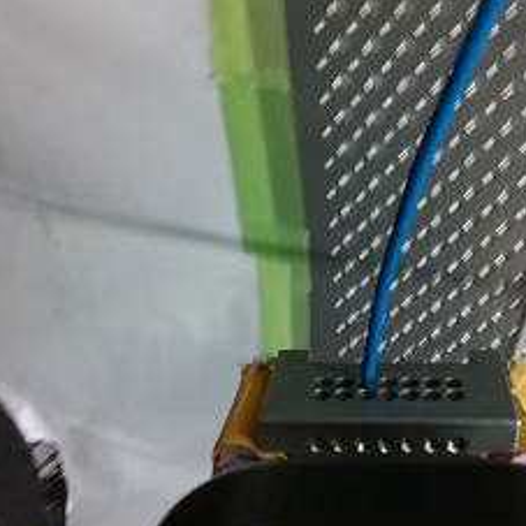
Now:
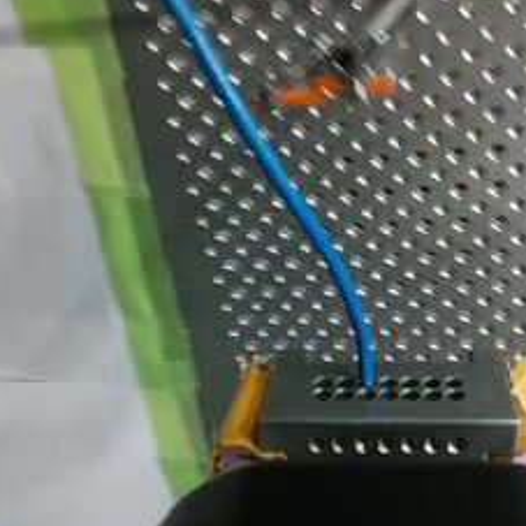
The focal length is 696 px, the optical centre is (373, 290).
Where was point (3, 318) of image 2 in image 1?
[171, 416]
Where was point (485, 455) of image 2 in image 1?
on the gripper
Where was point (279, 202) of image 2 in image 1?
hidden
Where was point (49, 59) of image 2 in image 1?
[263, 263]
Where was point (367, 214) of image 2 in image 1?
hidden
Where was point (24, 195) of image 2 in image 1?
[215, 341]
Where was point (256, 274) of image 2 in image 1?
hidden
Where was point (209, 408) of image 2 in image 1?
out of view
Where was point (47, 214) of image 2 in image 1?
[229, 358]
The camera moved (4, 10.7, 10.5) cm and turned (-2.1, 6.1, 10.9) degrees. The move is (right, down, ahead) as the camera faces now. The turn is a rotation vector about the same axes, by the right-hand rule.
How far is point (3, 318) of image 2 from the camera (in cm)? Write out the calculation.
Match in image 1: (171, 416)
Lens distortion: small
Without the rotation = (171, 416) rotated by (2.1, -6.1, -10.9) degrees = (116, 438)
Parallax in y = 438 - 318 = 120 px
Pixels from centre = 438 - 290 = 148 px
Depth = (focal length * move down - pixels from centre * move ahead) / parallax = (696 * 10.7 - 148 * 10.5) / 120 = (7447.2 - 1554) / 120 = 5893.2 / 120 = 49.1 cm
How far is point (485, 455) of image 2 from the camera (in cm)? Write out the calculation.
Match in image 1: it moves with the camera, so can't triangulate
Depth ≈ 11.1 cm
